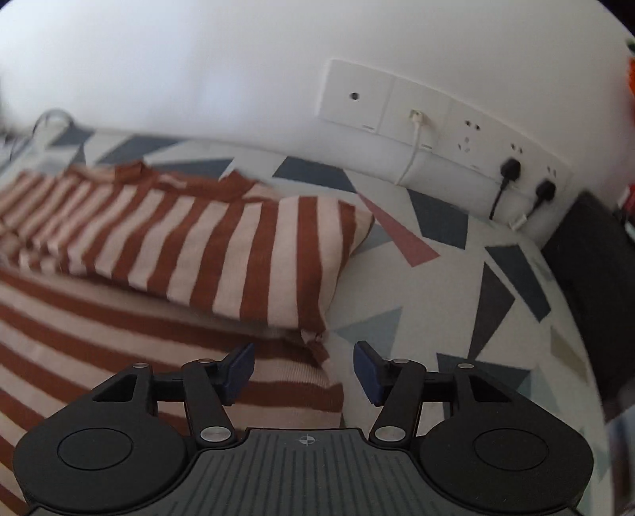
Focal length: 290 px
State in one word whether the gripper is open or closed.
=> Open
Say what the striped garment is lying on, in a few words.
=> A surface with a triangle pattern
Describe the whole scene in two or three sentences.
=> A brown and white striped garment lies partly folded on a surface with a geometric pattern of triangles. Behind it is a white wall with a row of socket plates, some with plugs and cables attached. A dark gripper reaches in from the bottom of the view.
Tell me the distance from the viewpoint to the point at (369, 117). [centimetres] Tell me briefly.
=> Maybe 36 centimeters.
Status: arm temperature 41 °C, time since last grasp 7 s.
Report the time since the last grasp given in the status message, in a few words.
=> 7 s
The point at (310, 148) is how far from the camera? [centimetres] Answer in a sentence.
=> Its depth is about 40 centimeters.
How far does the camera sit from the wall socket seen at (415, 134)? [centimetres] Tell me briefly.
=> Maybe 35 centimeters.
